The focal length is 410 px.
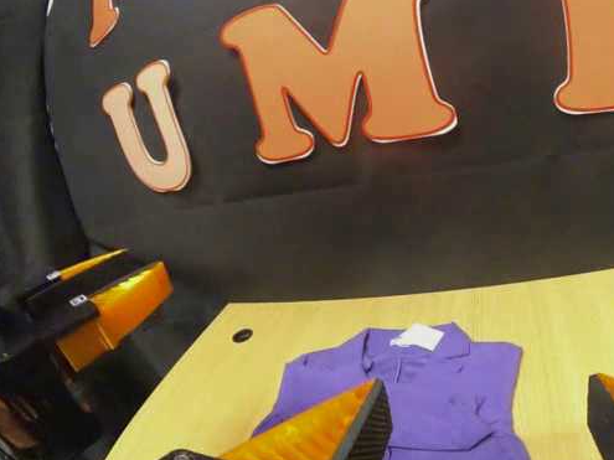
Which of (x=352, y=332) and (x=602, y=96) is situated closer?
(x=602, y=96)

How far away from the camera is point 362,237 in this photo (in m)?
0.77

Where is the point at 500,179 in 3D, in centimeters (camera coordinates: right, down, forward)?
(31.0, -9.5, 58.7)

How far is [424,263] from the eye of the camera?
763 mm

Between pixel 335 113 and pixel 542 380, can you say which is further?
pixel 335 113

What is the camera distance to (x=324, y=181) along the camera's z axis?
2.333ft

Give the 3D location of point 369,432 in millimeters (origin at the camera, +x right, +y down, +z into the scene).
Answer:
(14, 79, 122)

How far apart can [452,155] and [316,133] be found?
22.8 centimetres

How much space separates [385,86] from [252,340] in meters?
0.66

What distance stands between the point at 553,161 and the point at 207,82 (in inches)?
24.86

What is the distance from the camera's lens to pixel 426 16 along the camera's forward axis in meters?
0.48

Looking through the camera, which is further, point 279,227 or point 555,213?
point 279,227

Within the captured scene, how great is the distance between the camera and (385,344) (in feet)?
2.30

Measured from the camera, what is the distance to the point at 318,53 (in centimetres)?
56.8

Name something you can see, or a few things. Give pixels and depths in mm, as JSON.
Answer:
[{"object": "table", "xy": [596, 329], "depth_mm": 513}, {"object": "white tag", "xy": [418, 336], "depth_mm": 682}]

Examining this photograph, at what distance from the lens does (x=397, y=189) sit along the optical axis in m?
0.67

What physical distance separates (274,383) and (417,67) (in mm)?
654

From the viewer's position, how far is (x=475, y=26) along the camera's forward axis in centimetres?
45.6
